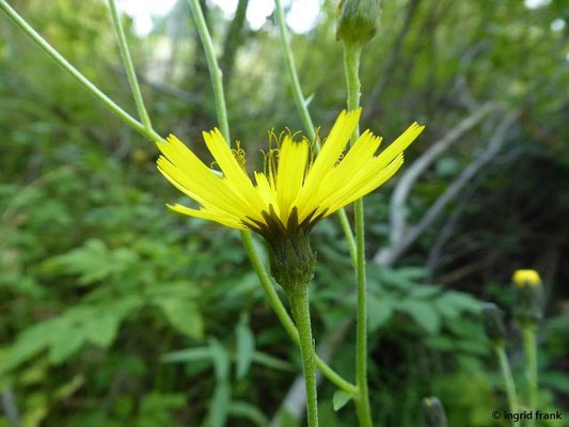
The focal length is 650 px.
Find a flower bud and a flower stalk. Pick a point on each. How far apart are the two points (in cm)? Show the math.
Flower bud: at (527, 297), depth ≈ 14.4 cm
Flower stalk: at (531, 362), depth ≈ 12.9 cm
Offset across the image ≈ 1.2 cm
Depth offset = 14.4 − 12.9 = 1.5 cm
Straight-line distance = √(offset across the image² + depth offset²) = √(1.2² + 1.5²) = 1.9 cm
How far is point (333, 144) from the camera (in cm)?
9.0
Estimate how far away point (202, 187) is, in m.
0.090
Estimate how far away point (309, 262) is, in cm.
9.6
